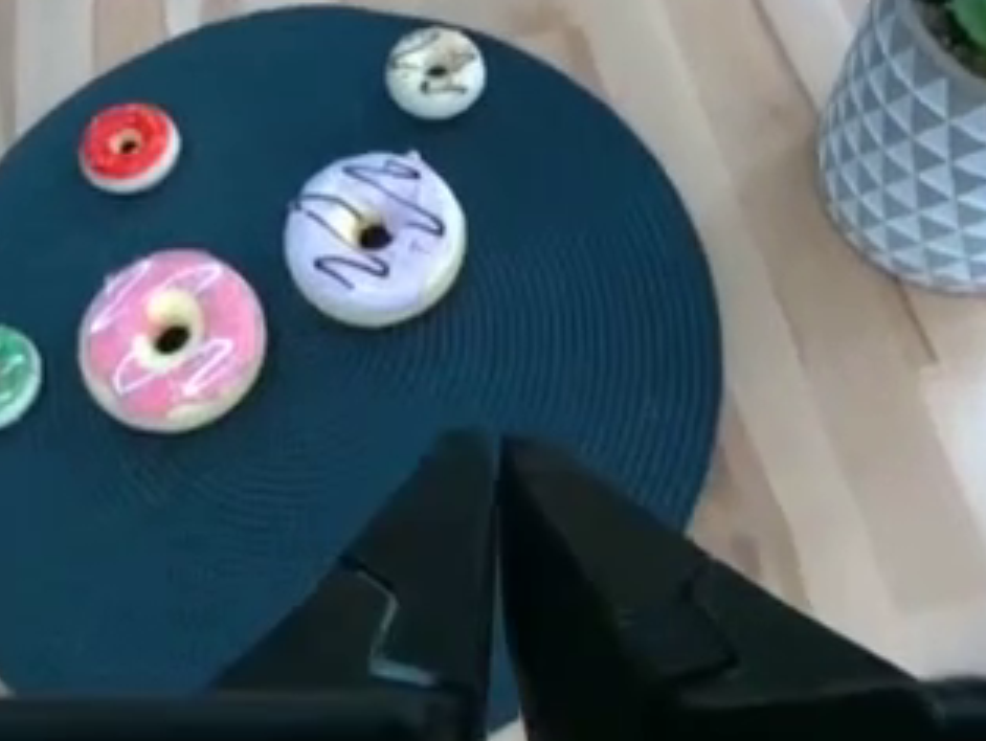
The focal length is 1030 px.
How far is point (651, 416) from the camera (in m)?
0.44
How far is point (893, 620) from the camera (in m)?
0.39
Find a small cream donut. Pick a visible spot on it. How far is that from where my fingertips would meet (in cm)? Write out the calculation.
Where the fingertips would meet: at (510, 486), depth ≈ 10.9 cm
Small cream donut: at (434, 67), depth ≈ 51.1 cm
Forward = object depth − fingertip depth = 51.1 − 10.9 = 40.2 cm
Right of the fingertips ≈ 0.2 cm
Down from the fingertips ≈ -14.1 cm
Distance = √(forward² + right² + down²) = √(40.2² + 0.2² + (-14.1)²) = 42.6 cm
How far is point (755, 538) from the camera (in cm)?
41.3
